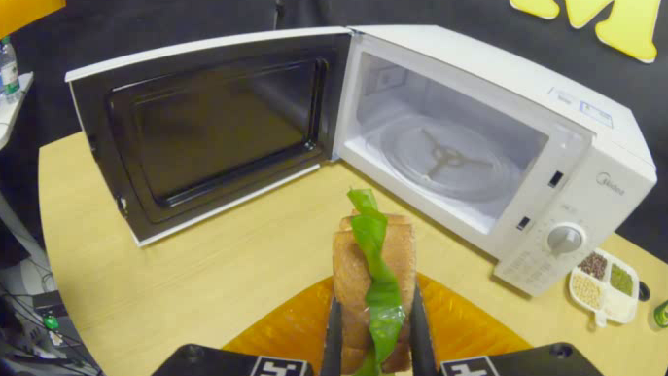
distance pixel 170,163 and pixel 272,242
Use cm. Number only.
17.5
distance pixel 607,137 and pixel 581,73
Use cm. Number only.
37.7
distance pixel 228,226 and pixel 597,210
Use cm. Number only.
45.7
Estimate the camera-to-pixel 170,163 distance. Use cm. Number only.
33.6
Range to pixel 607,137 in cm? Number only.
22.9
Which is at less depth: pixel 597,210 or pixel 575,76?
pixel 597,210
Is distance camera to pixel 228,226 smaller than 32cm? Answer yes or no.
No.
